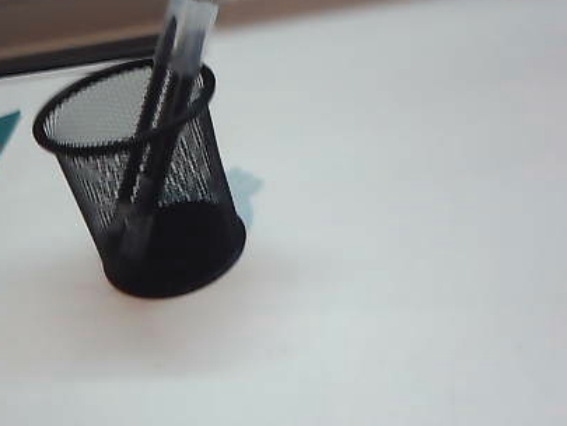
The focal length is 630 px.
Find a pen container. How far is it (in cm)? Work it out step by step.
Location: (188, 230)
Edge pixels: (106, 69), (211, 281)
Size in the image = √((211 - 106)² + (281 - 69)²) = 237 px
True size ≈ 12.7 cm
Distance from the camera = focal length · true size / size in the image = 630 · 12.7 / 237 = 33.8 cm
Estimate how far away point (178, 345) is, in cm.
30.7
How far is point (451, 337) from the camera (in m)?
0.274
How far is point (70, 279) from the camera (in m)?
0.367
